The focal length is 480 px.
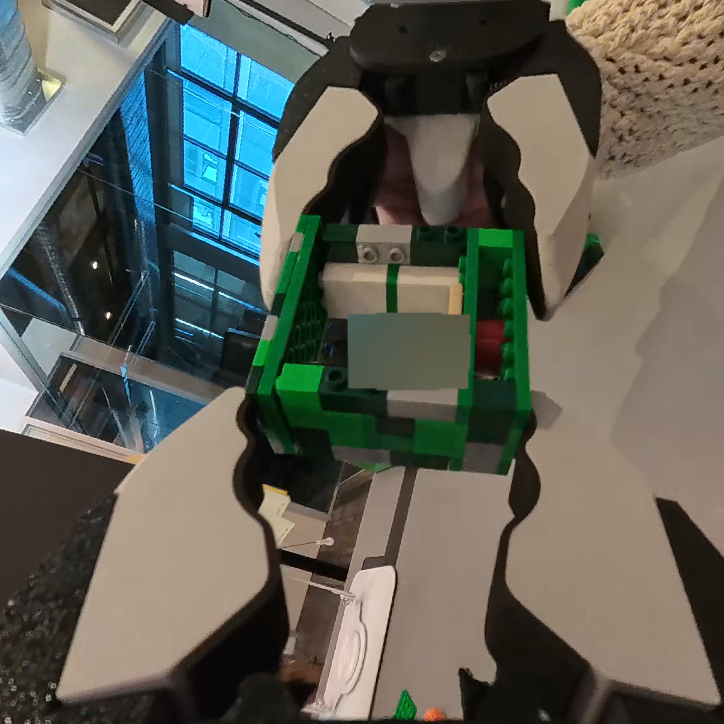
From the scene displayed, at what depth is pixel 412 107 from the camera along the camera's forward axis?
7.88 inches

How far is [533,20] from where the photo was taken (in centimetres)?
18.8

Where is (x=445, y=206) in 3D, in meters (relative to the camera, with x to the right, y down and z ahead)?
(0.039, -0.067, 0.225)

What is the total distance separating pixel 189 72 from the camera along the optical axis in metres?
4.70

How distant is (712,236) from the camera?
322 mm

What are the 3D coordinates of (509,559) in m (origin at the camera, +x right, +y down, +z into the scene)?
(0.024, 0.032, 0.072)

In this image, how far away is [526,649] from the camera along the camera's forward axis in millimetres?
63

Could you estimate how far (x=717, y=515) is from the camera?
231mm

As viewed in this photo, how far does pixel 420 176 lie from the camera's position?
0.715 feet

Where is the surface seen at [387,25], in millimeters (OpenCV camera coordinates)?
(11, -126, 203)

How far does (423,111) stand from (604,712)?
0.665 ft

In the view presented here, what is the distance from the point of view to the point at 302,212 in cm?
16.4

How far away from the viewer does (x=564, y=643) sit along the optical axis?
0.06 m
